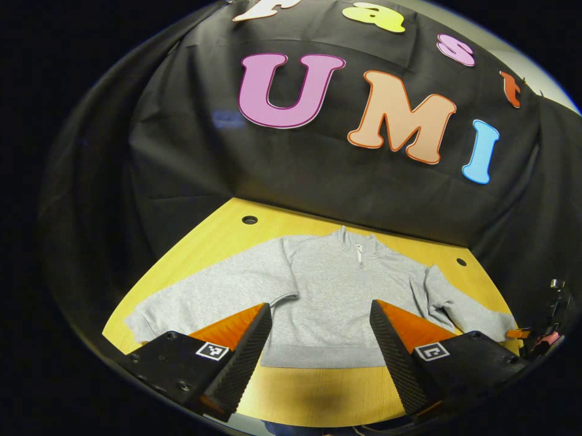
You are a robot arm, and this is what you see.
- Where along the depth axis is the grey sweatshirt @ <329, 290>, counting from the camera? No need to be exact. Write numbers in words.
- Forty-one centimetres
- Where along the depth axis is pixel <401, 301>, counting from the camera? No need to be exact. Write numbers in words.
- Thirty-eight centimetres
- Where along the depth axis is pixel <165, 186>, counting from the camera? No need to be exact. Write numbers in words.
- Sixty-two centimetres
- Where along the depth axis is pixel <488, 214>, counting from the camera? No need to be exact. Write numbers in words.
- Forty-seven centimetres
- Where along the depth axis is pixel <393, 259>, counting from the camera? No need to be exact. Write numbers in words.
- Fifty-two centimetres
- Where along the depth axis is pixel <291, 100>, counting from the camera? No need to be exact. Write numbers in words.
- Forty-eight centimetres
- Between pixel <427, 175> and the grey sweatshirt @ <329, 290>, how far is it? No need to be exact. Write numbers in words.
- Fifty-one centimetres
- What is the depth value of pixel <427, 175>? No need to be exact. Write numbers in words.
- Fifty-one centimetres
